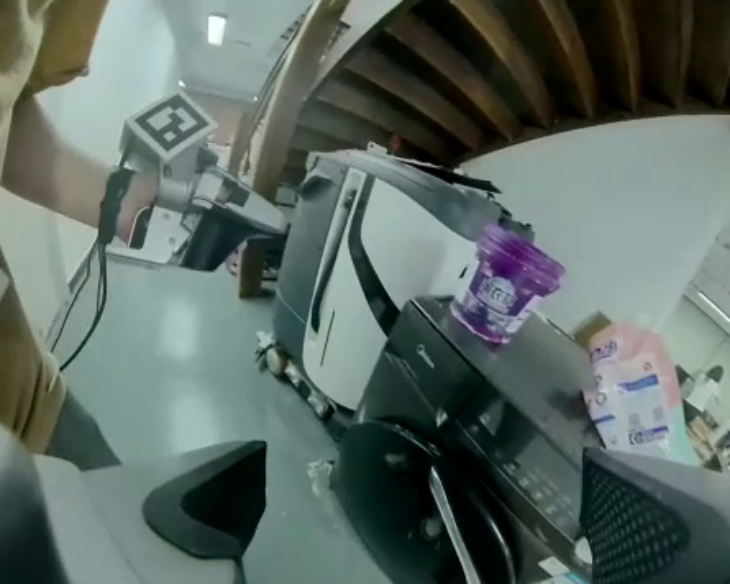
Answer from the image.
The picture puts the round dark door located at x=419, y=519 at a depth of 13 inches.
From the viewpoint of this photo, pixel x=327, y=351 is 34 inches away.
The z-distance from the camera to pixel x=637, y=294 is 35 inches.
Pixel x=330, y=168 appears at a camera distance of 31 inches.
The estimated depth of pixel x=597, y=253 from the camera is 42 inches.
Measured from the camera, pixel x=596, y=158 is 40 inches away.
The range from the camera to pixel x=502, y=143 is 59 inches.
